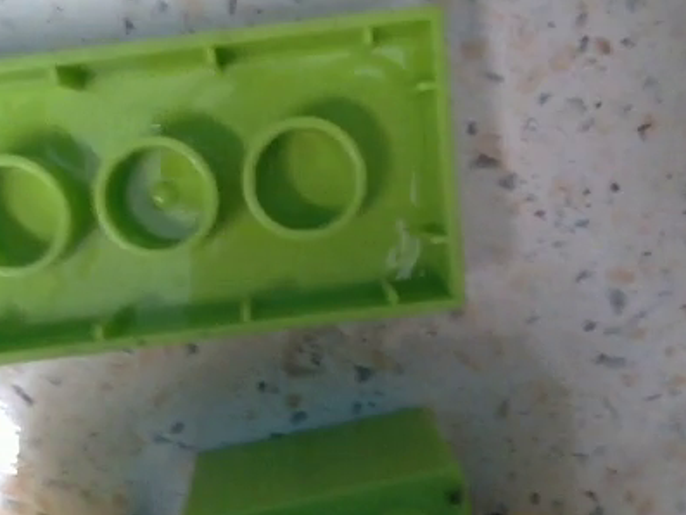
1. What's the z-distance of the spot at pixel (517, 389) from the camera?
91 mm
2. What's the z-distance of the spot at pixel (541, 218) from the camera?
88 mm
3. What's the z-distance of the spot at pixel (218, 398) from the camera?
88 mm
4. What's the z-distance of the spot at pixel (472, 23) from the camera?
84 mm
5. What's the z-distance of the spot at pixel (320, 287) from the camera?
77 mm
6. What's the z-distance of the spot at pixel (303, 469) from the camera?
79 mm
